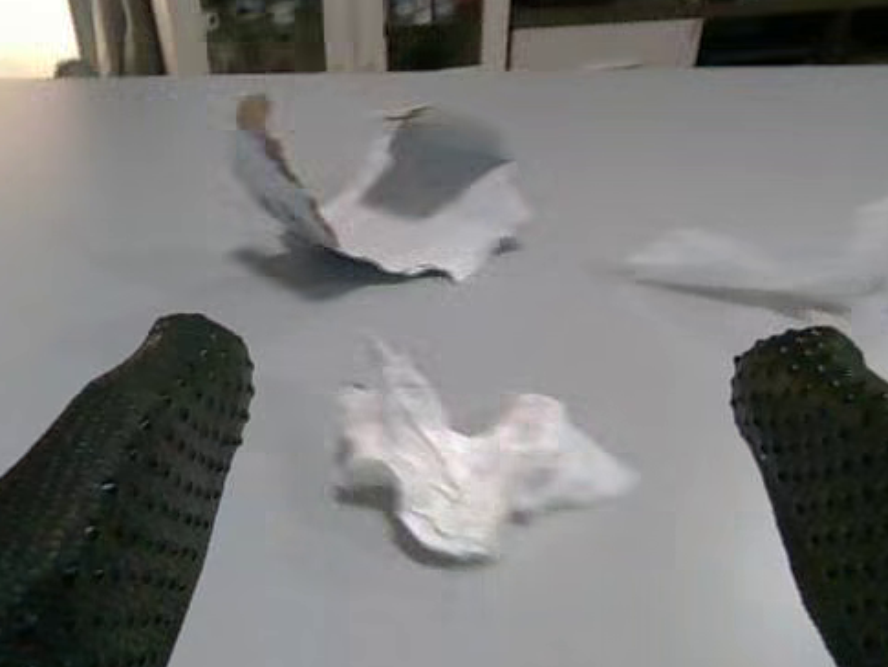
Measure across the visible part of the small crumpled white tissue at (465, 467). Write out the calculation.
Physical size ≈ 8.6 cm
Endpoints: (339, 428), (585, 505)
Size in pixels = sqrt((585 - 339)^2 + (505 - 428)^2) = 258 px
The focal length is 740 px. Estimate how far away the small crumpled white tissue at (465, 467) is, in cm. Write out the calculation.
Distance = focal length * physical size / size in pixels = 740 * 8.6 / 258 = 24.7 cm
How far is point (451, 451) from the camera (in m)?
0.23
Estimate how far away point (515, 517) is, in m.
0.23
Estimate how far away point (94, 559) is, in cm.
6.1
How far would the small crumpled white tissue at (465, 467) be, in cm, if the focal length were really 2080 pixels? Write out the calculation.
Distance = focal length * physical size / size in pixels = 2080 * 8.6 / 258 = 69.3 cm
